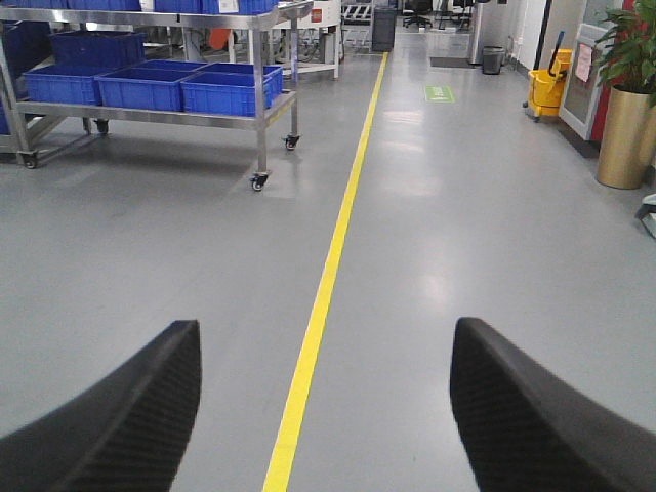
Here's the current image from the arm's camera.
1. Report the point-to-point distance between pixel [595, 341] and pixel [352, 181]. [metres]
1.60 m
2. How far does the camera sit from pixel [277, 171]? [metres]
3.08 m
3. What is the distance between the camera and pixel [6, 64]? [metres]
2.81 m
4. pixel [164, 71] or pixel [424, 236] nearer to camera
pixel [424, 236]
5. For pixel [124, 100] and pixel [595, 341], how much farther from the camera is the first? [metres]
1.06 m
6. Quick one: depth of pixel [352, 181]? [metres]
2.98 m
